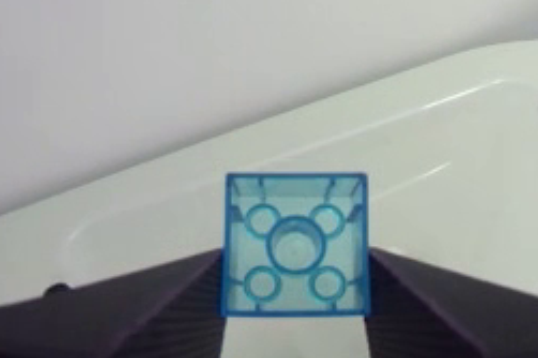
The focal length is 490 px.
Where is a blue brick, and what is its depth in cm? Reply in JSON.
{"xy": [299, 245], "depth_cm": 10.5}
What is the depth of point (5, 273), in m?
0.398
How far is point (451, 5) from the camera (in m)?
0.710
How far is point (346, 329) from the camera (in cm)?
29.2
